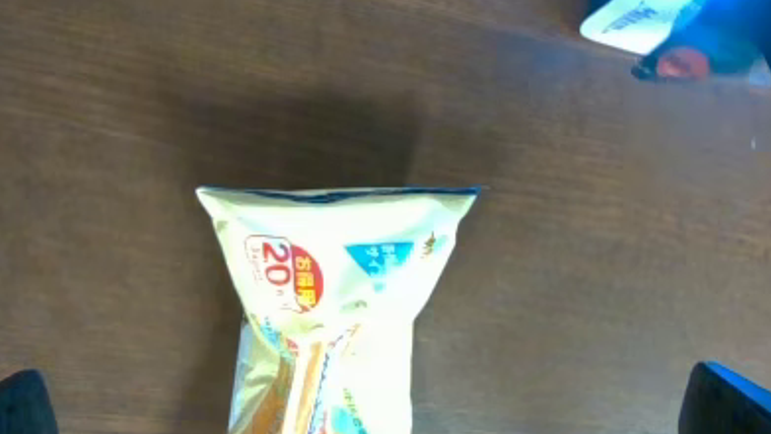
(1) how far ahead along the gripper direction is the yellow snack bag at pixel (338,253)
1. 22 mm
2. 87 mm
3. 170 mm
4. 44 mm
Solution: 3
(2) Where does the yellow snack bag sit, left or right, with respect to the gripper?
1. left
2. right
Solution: 1
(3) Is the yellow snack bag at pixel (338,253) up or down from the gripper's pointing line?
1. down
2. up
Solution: 1
